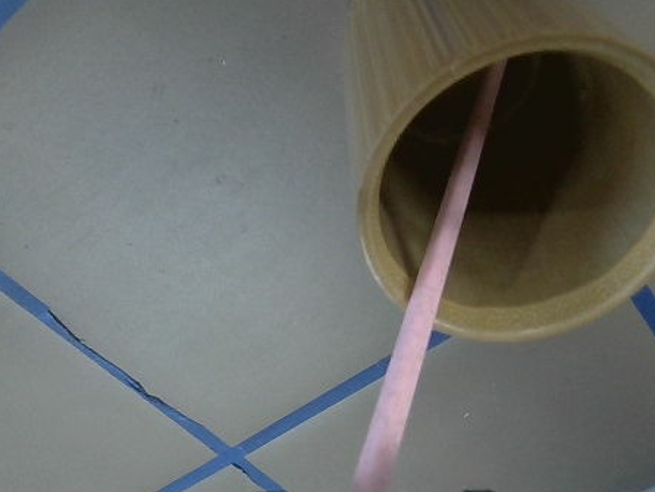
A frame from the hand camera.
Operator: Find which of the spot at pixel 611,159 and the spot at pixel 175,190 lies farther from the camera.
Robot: spot at pixel 175,190
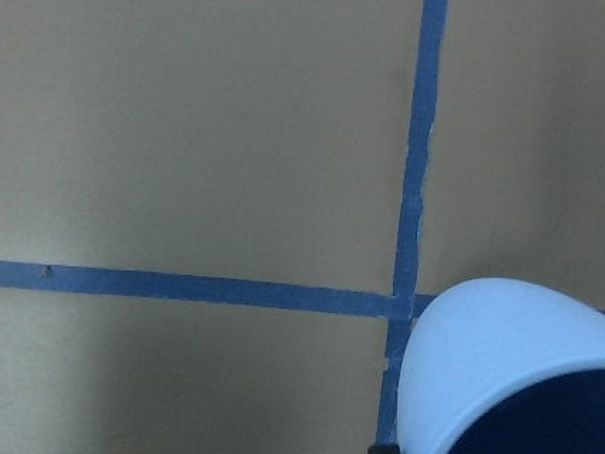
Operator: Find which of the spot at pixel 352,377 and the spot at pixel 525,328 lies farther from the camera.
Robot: spot at pixel 352,377
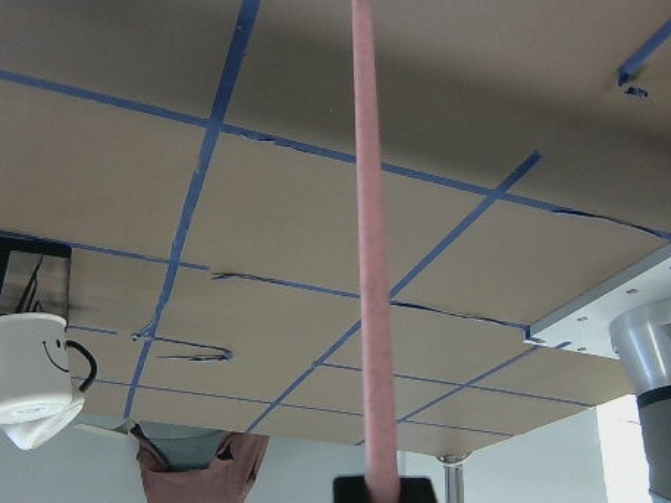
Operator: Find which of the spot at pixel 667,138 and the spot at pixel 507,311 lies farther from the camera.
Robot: spot at pixel 507,311
